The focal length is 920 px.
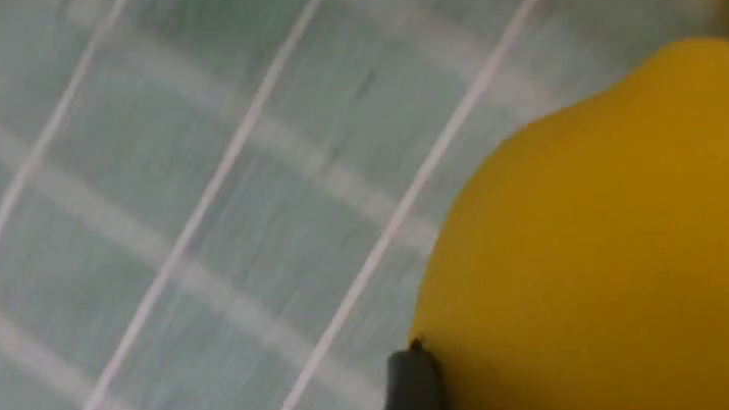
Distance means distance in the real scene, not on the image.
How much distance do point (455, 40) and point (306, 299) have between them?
0.079 metres

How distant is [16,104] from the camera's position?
25.3 centimetres

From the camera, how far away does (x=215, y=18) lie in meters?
0.245

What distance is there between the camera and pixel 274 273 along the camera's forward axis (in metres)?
0.249

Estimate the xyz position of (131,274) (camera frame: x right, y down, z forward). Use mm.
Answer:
(-64, 19, 252)

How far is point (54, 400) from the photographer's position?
0.840 ft

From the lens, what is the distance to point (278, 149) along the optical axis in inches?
9.70

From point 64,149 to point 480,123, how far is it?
0.373 ft

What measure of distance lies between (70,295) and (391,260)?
0.295 feet

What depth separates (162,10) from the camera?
24.7 cm

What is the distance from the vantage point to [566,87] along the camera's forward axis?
238mm

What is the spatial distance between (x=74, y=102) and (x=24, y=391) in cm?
8.2

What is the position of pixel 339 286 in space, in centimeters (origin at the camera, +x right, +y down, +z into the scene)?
(-0.7, 2.2, 24.7)

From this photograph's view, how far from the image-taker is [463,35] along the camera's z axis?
24.0 cm

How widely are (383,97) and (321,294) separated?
2.17 inches

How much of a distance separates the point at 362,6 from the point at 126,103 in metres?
0.069

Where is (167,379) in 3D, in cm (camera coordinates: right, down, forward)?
(-5.4, 4.8, 25.3)

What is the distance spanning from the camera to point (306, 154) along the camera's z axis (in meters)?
0.246
